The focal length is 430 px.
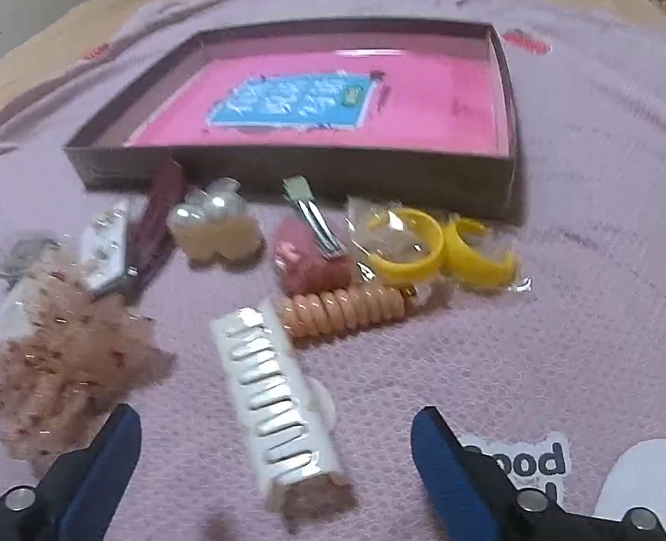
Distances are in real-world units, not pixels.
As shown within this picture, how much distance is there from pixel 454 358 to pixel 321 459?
0.073m

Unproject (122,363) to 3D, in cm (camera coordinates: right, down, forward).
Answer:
(-9.1, 4.0, 16.7)

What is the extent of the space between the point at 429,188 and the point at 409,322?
0.244 ft

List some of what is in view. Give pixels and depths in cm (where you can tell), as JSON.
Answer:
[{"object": "coil tie", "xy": [347, 308]}, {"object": "white clip", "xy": [274, 417], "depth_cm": 13.4}]

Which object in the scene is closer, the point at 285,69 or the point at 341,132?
the point at 341,132

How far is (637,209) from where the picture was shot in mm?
208

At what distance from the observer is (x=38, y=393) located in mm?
153

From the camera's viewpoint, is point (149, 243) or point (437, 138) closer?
point (149, 243)

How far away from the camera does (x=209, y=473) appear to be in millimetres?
149

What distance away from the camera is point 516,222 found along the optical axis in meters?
0.214

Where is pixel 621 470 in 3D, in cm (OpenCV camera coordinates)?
(11.7, 7.3, 12.7)

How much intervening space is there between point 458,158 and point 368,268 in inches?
2.86

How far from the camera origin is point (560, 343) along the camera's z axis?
0.165m

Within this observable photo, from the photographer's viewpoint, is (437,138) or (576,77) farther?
(576,77)

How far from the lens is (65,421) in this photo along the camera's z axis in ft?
0.486

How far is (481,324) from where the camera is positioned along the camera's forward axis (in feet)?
0.581

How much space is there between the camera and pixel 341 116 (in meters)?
0.299

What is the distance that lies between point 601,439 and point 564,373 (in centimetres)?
3.3
